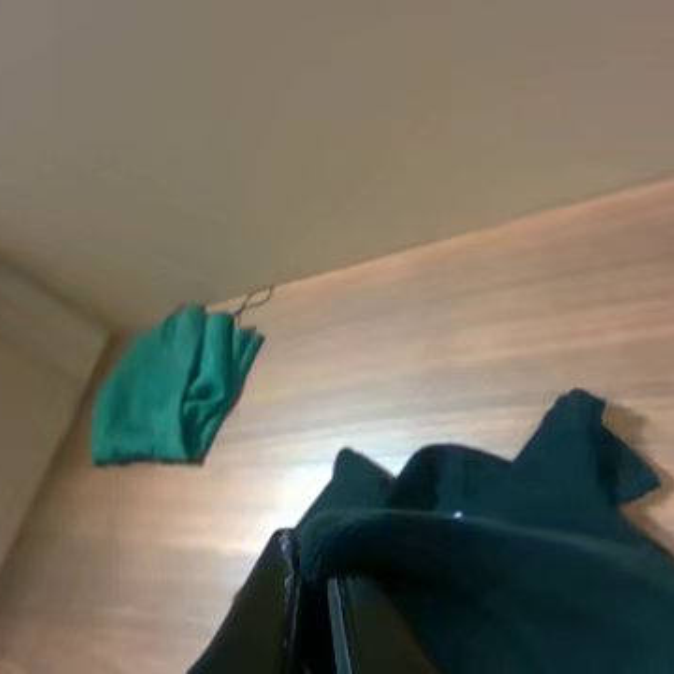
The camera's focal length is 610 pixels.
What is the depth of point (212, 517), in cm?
70.5
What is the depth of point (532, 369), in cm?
55.2
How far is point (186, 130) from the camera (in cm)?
64.6
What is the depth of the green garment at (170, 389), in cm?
84.4
